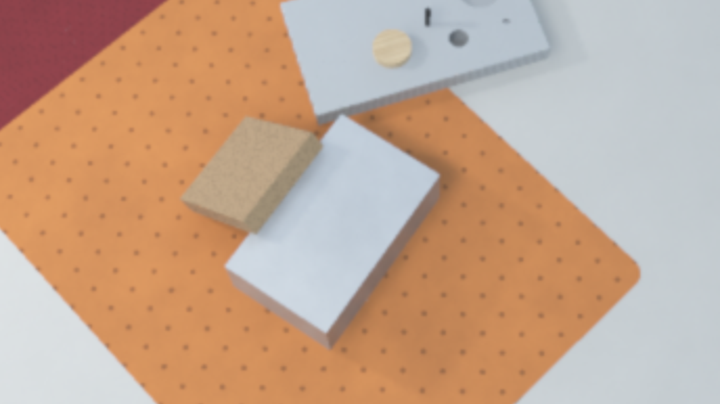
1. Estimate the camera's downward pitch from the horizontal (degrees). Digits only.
68
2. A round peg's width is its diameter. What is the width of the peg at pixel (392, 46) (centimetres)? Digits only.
2.8
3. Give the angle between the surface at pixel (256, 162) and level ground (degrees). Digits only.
38
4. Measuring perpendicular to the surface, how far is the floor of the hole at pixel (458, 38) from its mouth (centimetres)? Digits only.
1.4
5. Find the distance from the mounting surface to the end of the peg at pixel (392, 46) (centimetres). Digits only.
0.8
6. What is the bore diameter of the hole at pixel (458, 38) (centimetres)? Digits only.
1.5
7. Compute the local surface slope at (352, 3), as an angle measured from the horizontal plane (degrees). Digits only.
0
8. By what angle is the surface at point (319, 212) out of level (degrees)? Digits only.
0
